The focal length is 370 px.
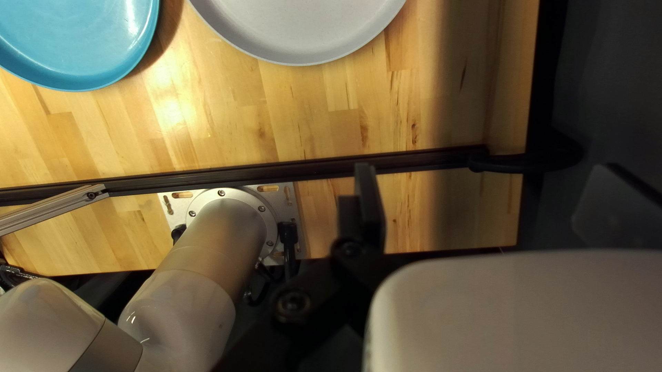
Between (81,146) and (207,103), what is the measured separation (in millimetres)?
186

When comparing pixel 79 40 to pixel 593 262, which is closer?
pixel 593 262

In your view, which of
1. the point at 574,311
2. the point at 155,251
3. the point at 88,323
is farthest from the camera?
the point at 155,251

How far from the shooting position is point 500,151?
433mm

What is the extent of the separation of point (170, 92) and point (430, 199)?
34.6 centimetres

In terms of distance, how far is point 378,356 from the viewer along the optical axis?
64 millimetres

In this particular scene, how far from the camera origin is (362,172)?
13.4cm

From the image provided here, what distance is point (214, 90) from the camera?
429 millimetres

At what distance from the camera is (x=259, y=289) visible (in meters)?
0.55

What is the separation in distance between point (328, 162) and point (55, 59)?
337mm

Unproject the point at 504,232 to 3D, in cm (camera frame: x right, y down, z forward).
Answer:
(23.5, 6.4, 48.4)

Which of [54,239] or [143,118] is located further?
[54,239]

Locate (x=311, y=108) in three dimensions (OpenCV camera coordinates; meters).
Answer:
(-0.018, -0.088, 0.429)

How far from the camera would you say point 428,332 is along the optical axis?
6.5 cm

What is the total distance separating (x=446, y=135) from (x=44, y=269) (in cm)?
63.9

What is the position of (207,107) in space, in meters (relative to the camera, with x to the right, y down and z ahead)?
(-0.143, -0.091, 0.439)

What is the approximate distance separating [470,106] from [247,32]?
260mm

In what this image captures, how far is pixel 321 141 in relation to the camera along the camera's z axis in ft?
1.47

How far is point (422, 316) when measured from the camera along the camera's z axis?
6.8 centimetres

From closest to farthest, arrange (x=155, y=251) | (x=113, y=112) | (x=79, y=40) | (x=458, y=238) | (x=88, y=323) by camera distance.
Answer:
(x=88, y=323) < (x=79, y=40) < (x=113, y=112) < (x=458, y=238) < (x=155, y=251)

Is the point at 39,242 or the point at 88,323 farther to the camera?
the point at 39,242

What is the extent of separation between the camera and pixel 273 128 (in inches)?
17.49

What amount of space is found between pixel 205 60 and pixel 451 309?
41.5 cm
